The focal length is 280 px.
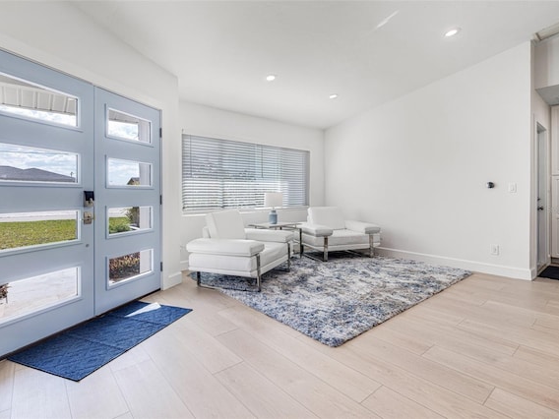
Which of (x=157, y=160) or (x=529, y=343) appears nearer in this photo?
(x=529, y=343)

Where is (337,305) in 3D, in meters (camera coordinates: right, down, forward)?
(0.55, 0.92, 2.72)

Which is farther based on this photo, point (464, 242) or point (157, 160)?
point (464, 242)

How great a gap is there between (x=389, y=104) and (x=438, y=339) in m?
4.09

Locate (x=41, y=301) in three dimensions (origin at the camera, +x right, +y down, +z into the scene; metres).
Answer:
(-1.80, 0.69, 2.03)

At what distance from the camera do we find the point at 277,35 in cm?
288

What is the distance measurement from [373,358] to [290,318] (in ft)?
2.52

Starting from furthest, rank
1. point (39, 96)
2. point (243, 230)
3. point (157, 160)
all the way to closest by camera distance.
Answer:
1. point (243, 230)
2. point (157, 160)
3. point (39, 96)

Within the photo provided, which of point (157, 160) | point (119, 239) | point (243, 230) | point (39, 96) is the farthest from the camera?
point (243, 230)

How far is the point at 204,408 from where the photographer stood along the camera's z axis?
138 cm

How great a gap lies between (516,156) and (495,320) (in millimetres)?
2315

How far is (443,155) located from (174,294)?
4.24 meters

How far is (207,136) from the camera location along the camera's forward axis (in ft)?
14.5

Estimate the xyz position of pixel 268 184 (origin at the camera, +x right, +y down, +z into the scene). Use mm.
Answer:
(-233, -486, 5409)

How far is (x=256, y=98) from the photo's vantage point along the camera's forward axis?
14.2 feet

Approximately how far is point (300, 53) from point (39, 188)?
114 inches

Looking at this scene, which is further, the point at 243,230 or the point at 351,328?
the point at 243,230

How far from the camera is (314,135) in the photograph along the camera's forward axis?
6121 millimetres

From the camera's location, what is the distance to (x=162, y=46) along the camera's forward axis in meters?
2.81

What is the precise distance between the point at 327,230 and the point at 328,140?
256 centimetres

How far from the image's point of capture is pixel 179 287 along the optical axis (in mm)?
3257

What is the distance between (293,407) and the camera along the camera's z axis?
1.40 meters

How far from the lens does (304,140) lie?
234 inches
